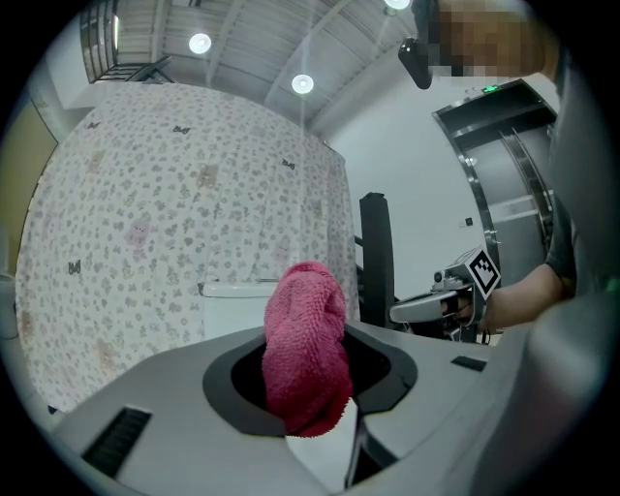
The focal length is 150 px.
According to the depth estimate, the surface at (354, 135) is 2886 mm from the camera.
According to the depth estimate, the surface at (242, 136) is 632 mm from the camera.
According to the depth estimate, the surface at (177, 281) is 402 mm from the camera.
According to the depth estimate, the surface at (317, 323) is 69 mm from the camera.
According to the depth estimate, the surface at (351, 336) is 83 mm from the camera.
